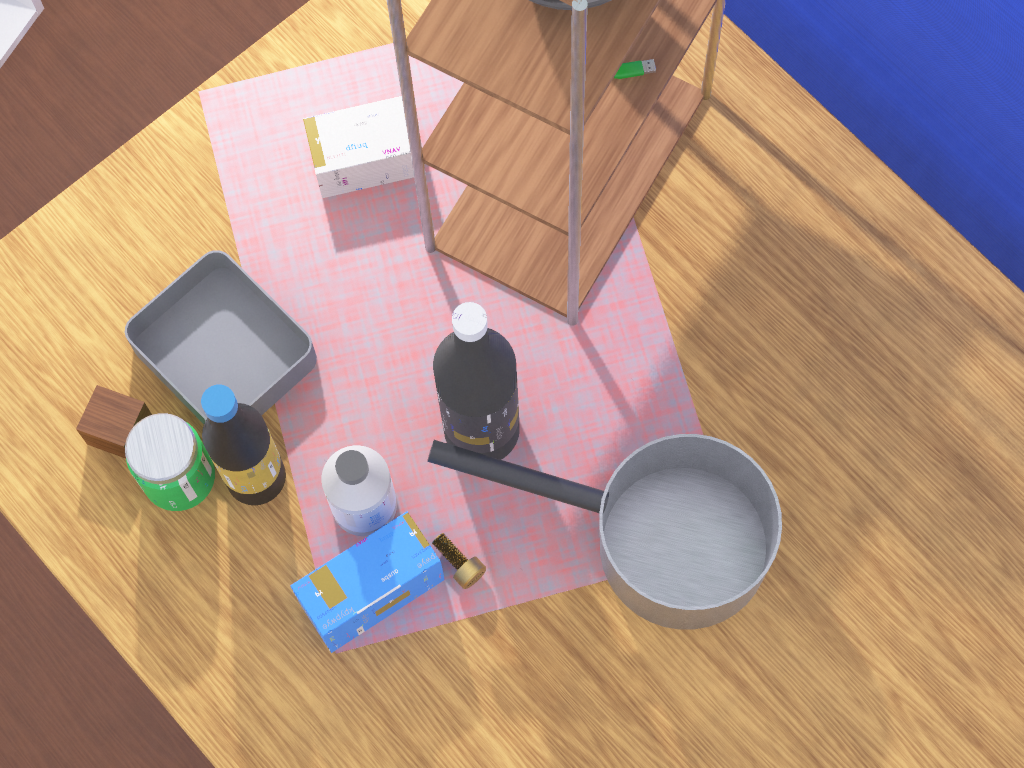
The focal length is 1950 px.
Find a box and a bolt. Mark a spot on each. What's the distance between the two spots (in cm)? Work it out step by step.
Box: pixel (369, 581), depth ≈ 182.4 cm
Bolt: pixel (460, 562), depth ≈ 188.4 cm
Gap in the image plane ≈ 8.4 cm
Depth gap = 188.4 − 182.4 = 6.0 cm
Distance = √(gap in the image plane² + depth gap²) = √(8.4² + 6.0²) = 10.3 cm
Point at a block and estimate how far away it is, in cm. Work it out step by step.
Pixel: (110, 420)
Opposite edges: (101, 448), (125, 396)
Size in pixels = √((125 − 101)² + (448 − 396)²) = 57 px
Actual size ≈ 5.7 cm
Depth = focal length × actual size / size in pixels = 1950 × 5.7 / 57 = 195.0 cm
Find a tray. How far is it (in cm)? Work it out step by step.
Pixel: (220, 337)
Opposite edges: (166, 287), (276, 400)
Size in pixels = √((276 − 166)² + (400 − 287)²) = 158 px
Actual size ≈ 16.5 cm
Depth = focal length × actual size / size in pixels = 1950 × 16.5 / 158 = 203.6 cm
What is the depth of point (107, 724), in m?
2.80
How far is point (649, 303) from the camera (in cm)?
199.3
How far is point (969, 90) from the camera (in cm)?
196.8
